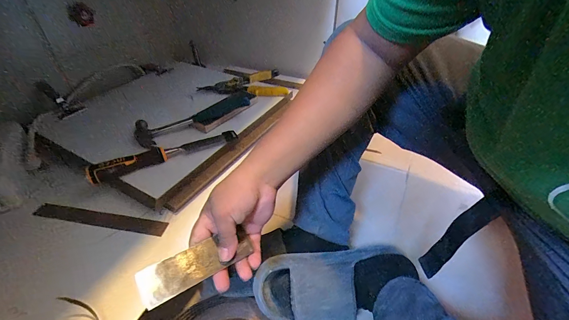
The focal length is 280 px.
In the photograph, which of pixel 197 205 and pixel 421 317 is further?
pixel 197 205

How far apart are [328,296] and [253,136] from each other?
35.3 cm

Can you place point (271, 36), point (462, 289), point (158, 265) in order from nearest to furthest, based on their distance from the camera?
point (158, 265), point (462, 289), point (271, 36)

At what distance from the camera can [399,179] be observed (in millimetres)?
756

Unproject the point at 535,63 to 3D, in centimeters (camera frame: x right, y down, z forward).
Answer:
(23.8, -9.1, 26.8)

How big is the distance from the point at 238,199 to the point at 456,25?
296mm

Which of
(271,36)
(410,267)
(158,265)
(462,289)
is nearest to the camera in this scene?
(158,265)

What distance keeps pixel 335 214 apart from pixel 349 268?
100 millimetres

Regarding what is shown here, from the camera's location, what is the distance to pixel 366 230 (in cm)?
64.1

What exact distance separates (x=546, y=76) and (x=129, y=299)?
0.55 metres

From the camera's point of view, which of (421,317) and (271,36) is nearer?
(421,317)

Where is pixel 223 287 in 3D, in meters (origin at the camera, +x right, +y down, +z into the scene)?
(-0.073, 0.152, 0.337)

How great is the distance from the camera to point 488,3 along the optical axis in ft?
0.85

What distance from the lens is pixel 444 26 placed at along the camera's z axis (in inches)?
11.04

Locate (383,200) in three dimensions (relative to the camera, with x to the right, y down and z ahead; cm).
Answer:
(24.8, 10.1, 70.7)

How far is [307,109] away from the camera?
0.36 meters

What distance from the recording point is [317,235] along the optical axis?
0.51 metres

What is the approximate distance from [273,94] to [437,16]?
19.01 inches

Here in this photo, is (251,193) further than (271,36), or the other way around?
(271,36)

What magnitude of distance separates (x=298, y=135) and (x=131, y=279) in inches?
12.82

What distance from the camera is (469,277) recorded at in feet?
1.71

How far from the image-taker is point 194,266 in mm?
336

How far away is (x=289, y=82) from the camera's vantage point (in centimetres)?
80.6
